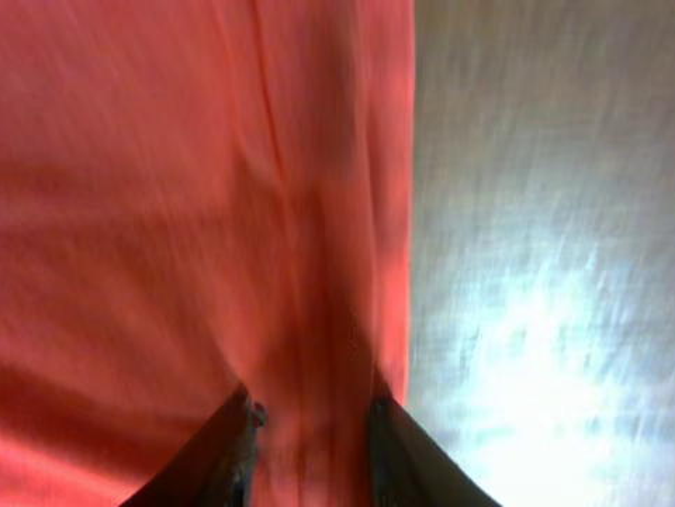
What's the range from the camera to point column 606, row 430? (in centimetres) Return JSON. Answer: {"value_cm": 10.1}
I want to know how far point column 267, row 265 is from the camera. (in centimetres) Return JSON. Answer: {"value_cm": 8.0}
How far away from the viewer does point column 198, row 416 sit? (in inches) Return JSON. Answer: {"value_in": 3.7}
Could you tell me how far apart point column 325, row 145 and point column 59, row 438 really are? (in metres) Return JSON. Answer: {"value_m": 0.086}
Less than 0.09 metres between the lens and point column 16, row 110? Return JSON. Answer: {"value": true}
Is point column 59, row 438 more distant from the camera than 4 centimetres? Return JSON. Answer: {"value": true}
